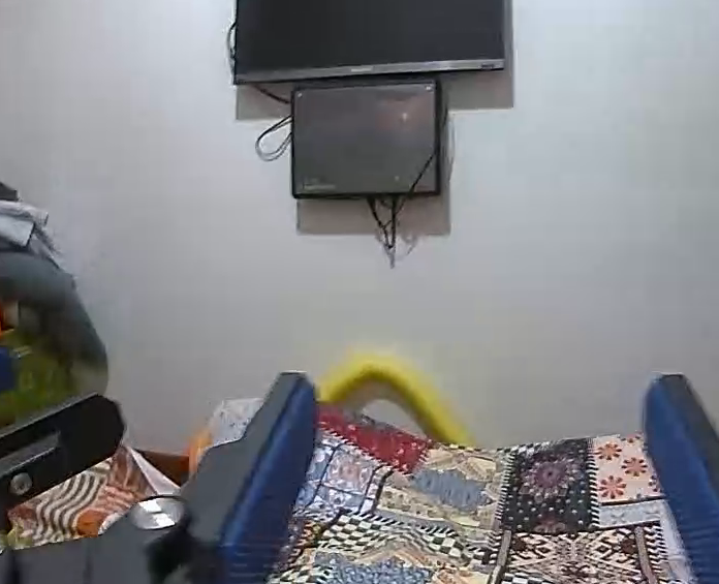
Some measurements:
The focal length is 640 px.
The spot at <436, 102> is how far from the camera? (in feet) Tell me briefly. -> 4.9 feet or so.
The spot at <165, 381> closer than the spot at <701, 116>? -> no
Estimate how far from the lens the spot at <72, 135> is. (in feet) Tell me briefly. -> Estimated at 6.1 feet.
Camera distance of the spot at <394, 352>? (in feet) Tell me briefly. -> I'd say 5.6 feet.
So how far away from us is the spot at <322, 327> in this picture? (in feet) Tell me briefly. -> Close to 5.7 feet.
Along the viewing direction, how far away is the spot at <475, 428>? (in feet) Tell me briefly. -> Around 5.5 feet.
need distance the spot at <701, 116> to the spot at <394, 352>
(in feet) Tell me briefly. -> Estimated: 3.4 feet.
